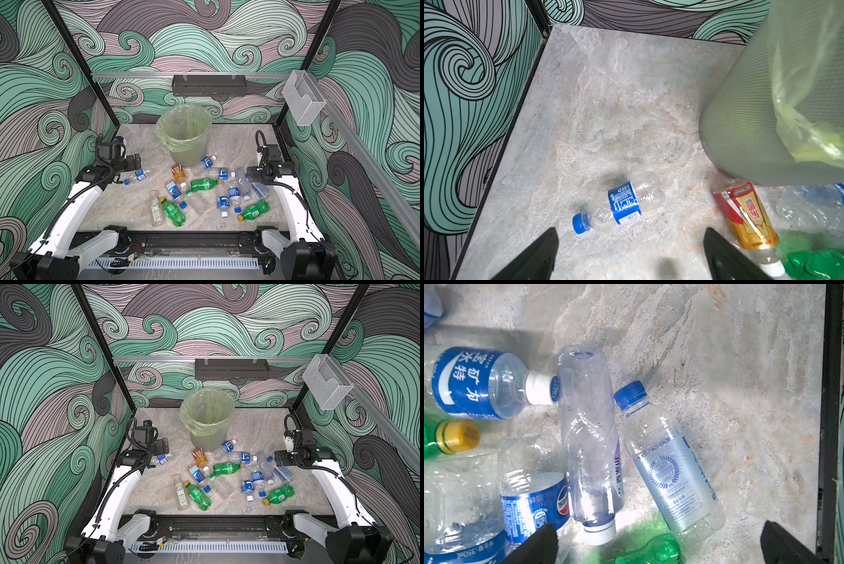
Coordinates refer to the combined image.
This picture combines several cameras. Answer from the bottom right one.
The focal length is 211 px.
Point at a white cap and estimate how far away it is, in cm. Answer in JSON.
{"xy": [599, 535], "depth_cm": 21.2}
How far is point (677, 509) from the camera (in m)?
0.202
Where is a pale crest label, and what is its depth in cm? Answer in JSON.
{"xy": [671, 477], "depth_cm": 20.1}
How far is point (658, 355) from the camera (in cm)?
25.4
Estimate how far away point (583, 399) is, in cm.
20.5
